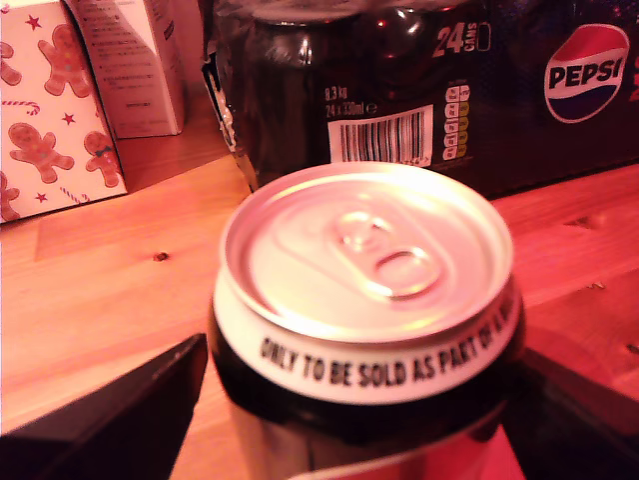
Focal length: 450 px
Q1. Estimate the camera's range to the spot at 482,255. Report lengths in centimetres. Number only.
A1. 8.0

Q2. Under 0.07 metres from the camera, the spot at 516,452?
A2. no

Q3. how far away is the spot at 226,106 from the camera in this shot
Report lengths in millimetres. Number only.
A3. 284

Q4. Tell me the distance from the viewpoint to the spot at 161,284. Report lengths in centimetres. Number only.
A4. 24.6

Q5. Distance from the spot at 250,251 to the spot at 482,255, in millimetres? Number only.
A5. 42

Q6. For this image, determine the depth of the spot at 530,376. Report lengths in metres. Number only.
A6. 0.102

